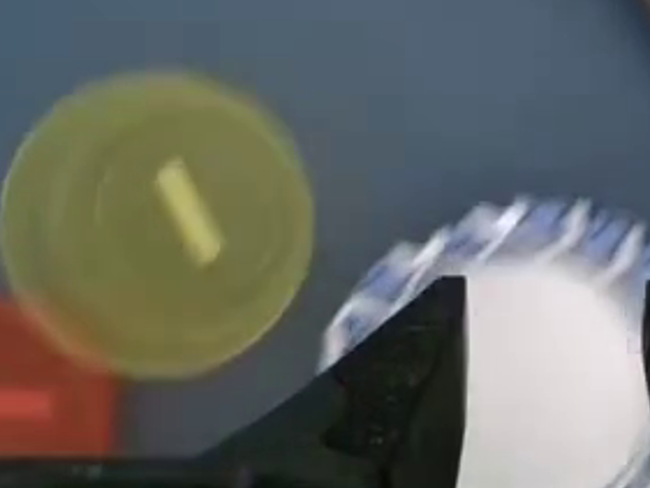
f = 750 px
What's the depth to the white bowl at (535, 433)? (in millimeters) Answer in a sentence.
From where the picture was taken, the white bowl at (535, 433) is about 346 millimeters away.
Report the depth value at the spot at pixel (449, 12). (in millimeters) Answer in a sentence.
From the viewpoint of this photo, the spot at pixel (449, 12) is 333 millimeters away.
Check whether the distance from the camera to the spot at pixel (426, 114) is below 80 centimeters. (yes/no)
Yes
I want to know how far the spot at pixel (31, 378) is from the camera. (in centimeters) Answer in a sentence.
From the viewpoint of this photo, the spot at pixel (31, 378) is 36.5 centimeters away.
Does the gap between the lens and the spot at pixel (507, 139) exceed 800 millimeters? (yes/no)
No
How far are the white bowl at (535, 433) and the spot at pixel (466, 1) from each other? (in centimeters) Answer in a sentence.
The spot at pixel (466, 1) lies at a distance from the white bowl at (535, 433) of about 20.4 centimeters.
